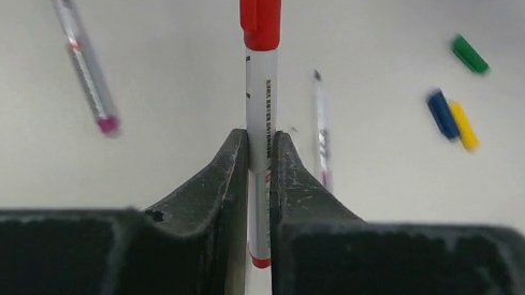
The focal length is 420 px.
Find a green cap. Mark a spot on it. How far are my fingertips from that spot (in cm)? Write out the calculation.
Where the fingertips would meet: pixel (284, 146), depth ≈ 14.9 cm
Green cap: pixel (470, 55), depth ≈ 36.9 cm
Ahead = object depth - fingertip depth = 36.9 - 14.9 = 22.0 cm
Right of the fingertips ≈ 16.6 cm
Down from the fingertips ≈ -5.2 cm
Distance = √(ahead² + right² + down²) = √(22.0² + 16.6² + (-5.2)²) = 28.0 cm
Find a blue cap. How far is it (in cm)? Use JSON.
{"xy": [440, 114], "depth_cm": 33.9}
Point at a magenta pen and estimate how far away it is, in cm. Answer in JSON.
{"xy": [73, 38], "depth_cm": 23.5}
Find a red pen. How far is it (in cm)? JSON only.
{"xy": [262, 70], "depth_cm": 12.8}
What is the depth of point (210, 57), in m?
0.275
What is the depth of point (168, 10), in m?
0.271
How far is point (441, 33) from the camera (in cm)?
37.2
